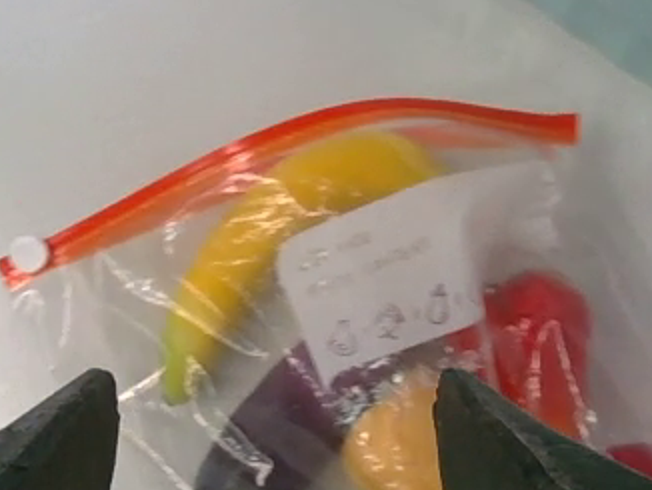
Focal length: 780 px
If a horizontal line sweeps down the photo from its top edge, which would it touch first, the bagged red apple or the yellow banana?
the yellow banana
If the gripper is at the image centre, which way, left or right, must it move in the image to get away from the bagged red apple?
left
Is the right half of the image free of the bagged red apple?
no
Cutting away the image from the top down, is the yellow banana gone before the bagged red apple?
yes
